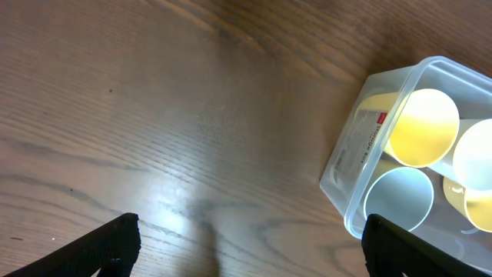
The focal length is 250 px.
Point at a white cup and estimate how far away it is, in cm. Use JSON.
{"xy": [465, 165], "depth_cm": 25.2}
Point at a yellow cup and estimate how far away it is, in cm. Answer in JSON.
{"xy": [470, 201], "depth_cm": 31.1}
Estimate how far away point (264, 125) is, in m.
0.311
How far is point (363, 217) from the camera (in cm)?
24.5
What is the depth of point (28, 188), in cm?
29.1
